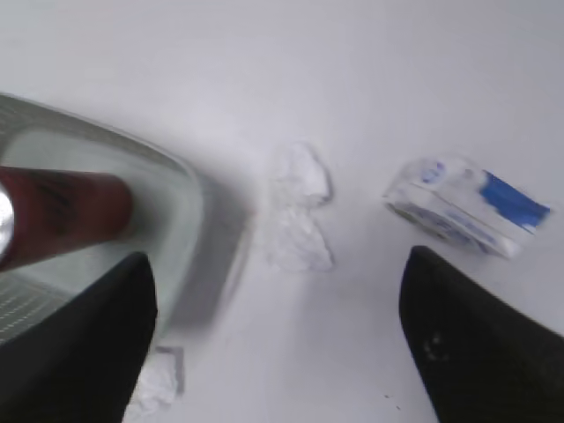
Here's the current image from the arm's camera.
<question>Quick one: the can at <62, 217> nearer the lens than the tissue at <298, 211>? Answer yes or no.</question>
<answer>Yes.</answer>
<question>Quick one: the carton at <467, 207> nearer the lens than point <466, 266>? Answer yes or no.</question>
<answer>Yes.</answer>
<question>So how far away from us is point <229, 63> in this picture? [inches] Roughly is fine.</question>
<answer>13 inches.</answer>
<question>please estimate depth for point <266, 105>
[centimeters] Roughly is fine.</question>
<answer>34 centimeters.</answer>
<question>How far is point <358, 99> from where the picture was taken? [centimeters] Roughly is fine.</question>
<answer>33 centimeters.</answer>
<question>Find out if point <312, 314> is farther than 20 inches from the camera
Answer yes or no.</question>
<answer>No.</answer>
